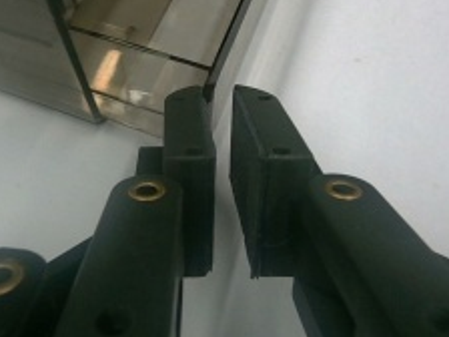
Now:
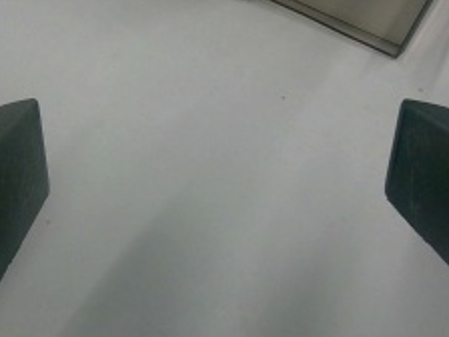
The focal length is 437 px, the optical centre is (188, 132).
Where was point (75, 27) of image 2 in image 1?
out of view
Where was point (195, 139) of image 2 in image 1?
out of view
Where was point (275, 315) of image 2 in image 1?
out of view
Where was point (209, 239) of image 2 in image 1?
out of view
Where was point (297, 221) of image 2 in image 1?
out of view
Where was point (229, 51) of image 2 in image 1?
hidden
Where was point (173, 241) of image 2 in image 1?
out of view
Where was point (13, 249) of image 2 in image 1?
on the gripper
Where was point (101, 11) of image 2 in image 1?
out of view
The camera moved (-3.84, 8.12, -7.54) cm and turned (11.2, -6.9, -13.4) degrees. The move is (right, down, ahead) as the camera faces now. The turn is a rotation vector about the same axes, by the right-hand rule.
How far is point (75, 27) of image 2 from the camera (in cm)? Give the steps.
Match in image 1: out of view, so can't triangulate
Depth ≈ 19.1 cm
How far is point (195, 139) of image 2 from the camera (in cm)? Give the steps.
Match in image 1: out of view, so can't triangulate
Depth ≈ 15.0 cm
